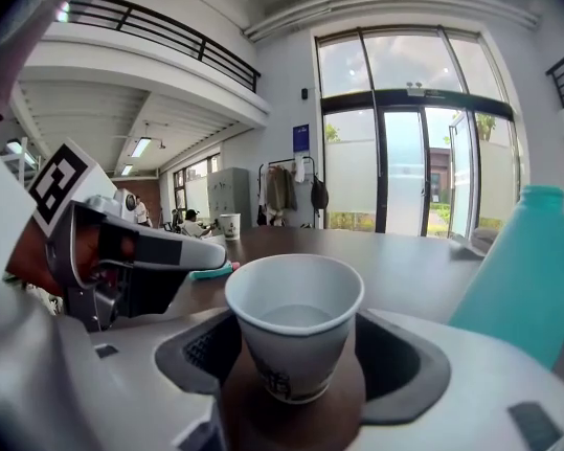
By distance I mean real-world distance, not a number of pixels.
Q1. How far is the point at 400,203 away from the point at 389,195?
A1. ~22 centimetres.

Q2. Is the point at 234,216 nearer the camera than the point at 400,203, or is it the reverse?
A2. The point at 234,216.

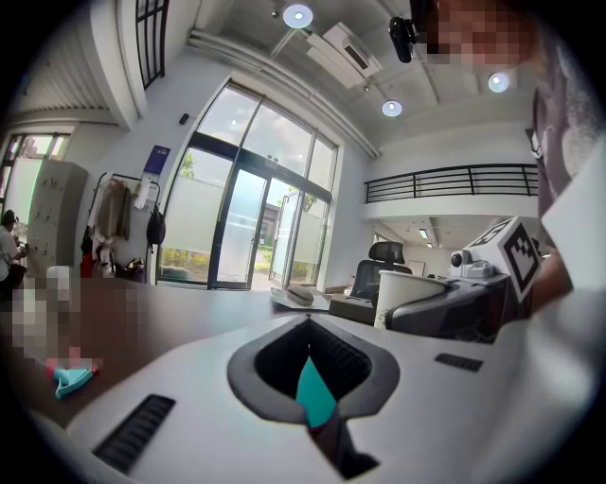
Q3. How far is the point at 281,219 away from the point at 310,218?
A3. ~71 centimetres.

